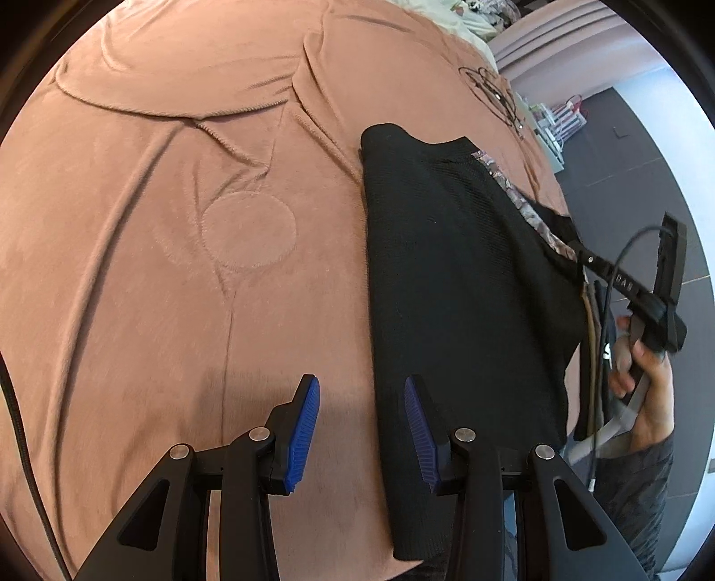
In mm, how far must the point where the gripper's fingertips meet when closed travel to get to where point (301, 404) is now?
43

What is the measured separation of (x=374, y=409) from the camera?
16.0cm

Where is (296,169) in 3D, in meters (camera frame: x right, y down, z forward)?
(-0.041, -0.091, 0.161)

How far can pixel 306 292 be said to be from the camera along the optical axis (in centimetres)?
15.0

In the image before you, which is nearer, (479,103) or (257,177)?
(257,177)

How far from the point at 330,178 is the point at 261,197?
5.5cm

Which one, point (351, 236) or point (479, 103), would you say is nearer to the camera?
point (351, 236)

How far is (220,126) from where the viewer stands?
0.13 meters

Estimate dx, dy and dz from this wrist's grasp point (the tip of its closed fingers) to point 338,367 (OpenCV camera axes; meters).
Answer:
(-0.012, -0.002, 0.021)

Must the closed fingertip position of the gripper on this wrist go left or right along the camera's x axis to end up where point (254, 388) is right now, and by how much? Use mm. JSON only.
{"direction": "left", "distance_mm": 52}

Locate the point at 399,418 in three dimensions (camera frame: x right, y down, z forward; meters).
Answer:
(0.024, 0.067, 0.155)

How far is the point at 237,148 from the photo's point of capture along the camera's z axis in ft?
0.45

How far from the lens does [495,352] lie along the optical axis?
0.21 m

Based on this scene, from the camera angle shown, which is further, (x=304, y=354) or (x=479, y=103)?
(x=479, y=103)

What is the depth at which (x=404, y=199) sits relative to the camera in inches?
7.39

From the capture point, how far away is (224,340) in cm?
12.1

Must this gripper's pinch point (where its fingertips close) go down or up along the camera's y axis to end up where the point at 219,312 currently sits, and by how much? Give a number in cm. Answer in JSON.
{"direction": "up", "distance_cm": 3.3}

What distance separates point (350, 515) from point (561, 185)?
1.79m

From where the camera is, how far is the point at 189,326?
0.368ft

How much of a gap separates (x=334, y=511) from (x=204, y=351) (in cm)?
11.7

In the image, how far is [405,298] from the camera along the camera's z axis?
17.5cm

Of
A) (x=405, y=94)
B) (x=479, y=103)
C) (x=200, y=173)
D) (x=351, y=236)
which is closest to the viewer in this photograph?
(x=200, y=173)

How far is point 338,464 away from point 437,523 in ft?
0.31

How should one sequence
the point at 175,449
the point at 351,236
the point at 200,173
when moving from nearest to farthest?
the point at 175,449, the point at 200,173, the point at 351,236

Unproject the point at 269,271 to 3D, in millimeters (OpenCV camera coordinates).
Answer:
(-48, -19, 140)

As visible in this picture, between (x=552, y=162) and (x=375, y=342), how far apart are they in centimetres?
166.8

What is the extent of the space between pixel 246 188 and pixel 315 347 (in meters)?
0.10
